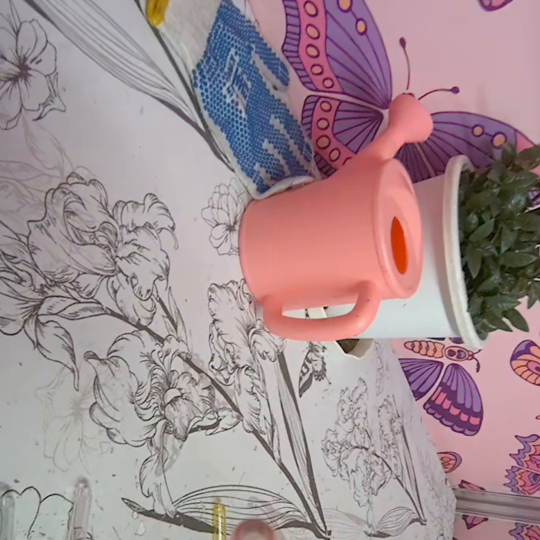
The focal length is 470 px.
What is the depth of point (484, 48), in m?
0.406
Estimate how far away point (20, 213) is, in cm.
23.3
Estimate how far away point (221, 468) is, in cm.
34.4
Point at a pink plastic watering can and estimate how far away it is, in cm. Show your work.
Location: (329, 237)
Edge pixels: (319, 180), (404, 298)
Size in pixels = √((404 − 319)² + (298 − 180)²) = 145 px
Actual size ≈ 10.4 cm
Depth = focal length × actual size ÷ size in pixels = 470 × 10.4 ÷ 145 = 33.7 cm
